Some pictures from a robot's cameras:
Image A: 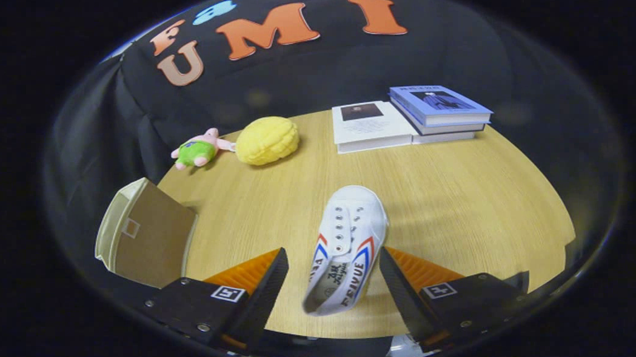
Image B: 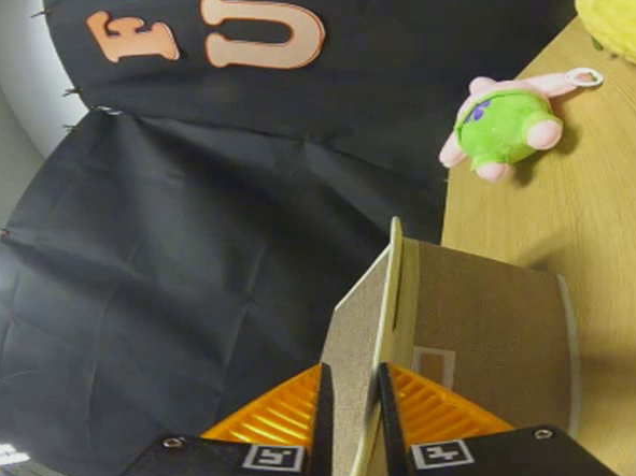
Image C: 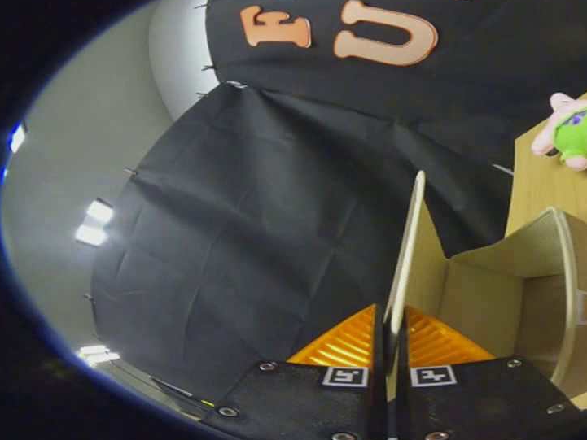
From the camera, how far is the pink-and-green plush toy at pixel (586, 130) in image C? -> 17.4 centimeters
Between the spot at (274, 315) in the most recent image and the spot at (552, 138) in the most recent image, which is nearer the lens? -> the spot at (552, 138) in the most recent image
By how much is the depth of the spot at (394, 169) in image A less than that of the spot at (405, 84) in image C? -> 27.0 centimeters
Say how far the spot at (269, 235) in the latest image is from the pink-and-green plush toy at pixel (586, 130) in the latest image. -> 82.5 centimeters
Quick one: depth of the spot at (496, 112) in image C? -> 52.2 centimeters
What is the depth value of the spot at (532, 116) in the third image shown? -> 45.1 centimeters
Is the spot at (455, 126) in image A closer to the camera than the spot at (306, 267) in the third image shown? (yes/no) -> yes
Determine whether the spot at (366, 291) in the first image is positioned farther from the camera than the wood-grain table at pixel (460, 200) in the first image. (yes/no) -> no
